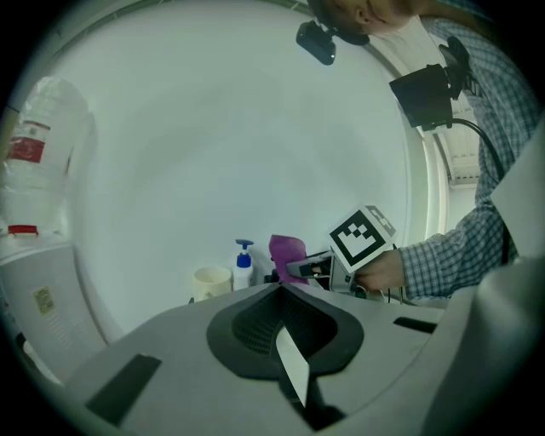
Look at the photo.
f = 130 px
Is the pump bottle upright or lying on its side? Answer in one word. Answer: Upright
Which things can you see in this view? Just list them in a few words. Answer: Water jug, mug, pump bottle, purple cloth, marker cube, person's arm
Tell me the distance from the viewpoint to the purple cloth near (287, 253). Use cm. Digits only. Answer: 26.3
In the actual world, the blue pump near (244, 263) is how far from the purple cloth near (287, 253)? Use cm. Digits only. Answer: 9.5
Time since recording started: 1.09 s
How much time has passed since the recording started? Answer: 1.09 seconds have passed since the recording started.
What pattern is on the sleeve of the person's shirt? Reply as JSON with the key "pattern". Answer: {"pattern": "checked"}
